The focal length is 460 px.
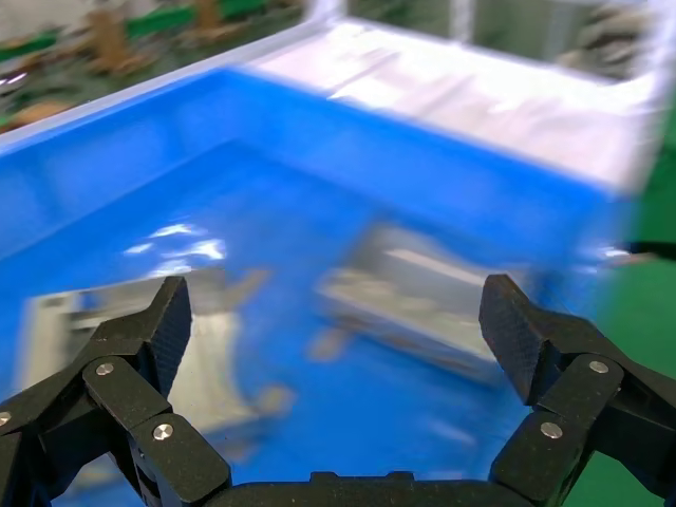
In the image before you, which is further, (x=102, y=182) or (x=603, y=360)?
(x=102, y=182)

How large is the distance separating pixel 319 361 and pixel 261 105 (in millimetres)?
276

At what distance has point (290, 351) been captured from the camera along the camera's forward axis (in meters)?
0.31

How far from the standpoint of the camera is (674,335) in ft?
1.94

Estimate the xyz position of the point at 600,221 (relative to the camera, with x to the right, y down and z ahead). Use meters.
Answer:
(0.165, -0.020, 0.302)

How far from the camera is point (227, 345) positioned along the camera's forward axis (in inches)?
12.04

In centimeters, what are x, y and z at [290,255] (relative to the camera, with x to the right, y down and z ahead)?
(-3.9, 0.1, 37.8)

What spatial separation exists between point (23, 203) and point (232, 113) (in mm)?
224

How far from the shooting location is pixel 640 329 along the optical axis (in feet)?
1.98

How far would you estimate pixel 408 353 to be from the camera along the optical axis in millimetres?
316

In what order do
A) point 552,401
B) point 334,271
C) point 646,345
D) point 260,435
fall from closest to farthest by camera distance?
point 552,401 < point 260,435 < point 334,271 < point 646,345

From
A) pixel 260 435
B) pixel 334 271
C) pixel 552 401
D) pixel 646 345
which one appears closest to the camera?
pixel 552 401

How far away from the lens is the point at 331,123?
42.9 centimetres

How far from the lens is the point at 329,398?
28.6 centimetres

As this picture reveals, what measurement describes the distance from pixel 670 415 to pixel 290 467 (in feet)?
0.65

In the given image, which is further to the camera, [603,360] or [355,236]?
[355,236]

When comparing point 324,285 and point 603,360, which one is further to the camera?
point 324,285

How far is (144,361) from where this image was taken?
0.12 m

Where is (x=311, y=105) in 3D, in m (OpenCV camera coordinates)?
(-0.026, -0.138, 0.429)

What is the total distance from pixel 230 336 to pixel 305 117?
23.0 cm

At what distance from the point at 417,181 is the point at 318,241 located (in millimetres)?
104

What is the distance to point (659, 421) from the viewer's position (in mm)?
99

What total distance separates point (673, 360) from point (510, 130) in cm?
32.9
